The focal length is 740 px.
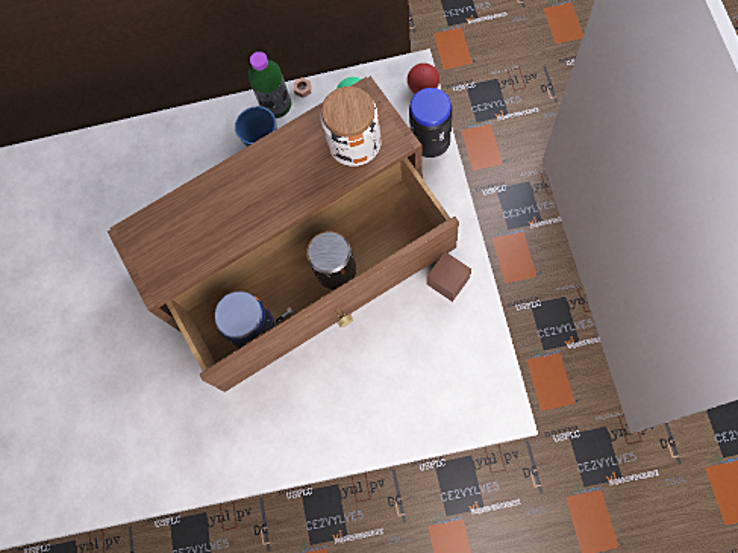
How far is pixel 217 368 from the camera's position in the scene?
115.7 cm

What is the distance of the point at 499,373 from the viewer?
1.271 m

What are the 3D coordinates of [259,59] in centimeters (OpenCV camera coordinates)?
(-19.4, -38.6, 129.5)

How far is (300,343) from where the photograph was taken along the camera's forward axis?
1285mm

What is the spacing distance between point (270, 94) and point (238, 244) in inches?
12.98

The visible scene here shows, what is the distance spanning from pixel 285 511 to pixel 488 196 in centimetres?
101.9

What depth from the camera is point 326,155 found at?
1.228m

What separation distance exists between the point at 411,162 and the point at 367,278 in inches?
9.65

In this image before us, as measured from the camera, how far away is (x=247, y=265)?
1304 mm

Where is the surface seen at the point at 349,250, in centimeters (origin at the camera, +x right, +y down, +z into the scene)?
(-3.3, -4.3, 122.1)

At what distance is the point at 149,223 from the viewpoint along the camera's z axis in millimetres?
1218

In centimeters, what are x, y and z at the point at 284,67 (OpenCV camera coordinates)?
(-21.6, -53.3, 185.8)

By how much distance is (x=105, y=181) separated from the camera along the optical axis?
4.701ft

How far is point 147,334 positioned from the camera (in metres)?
1.338

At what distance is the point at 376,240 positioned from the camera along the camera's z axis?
1.337m

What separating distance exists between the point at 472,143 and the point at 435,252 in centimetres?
98.9
